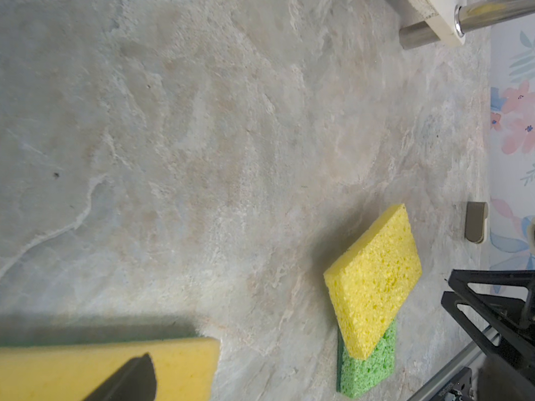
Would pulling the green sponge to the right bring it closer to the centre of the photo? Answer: no
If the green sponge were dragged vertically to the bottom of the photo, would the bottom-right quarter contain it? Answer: yes
